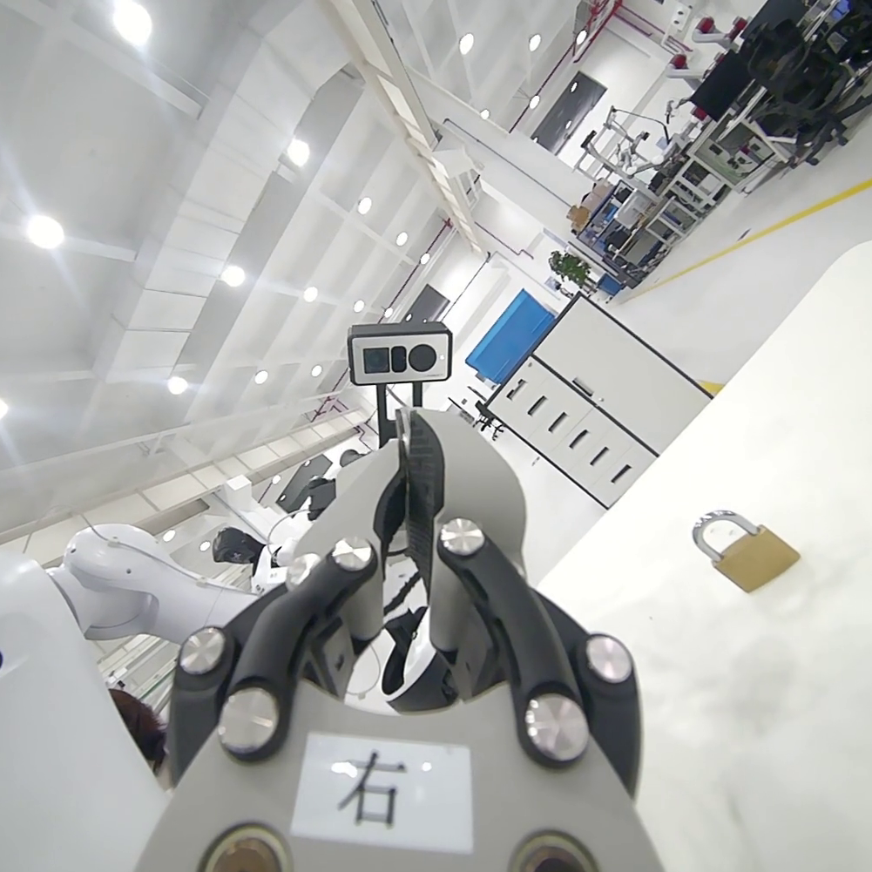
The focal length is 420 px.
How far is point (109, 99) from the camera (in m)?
2.374
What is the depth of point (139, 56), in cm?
232.9
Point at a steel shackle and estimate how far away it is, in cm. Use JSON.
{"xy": [717, 516], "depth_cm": 28.1}
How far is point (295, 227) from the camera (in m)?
4.214
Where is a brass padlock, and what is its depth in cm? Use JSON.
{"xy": [760, 554], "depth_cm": 27.4}
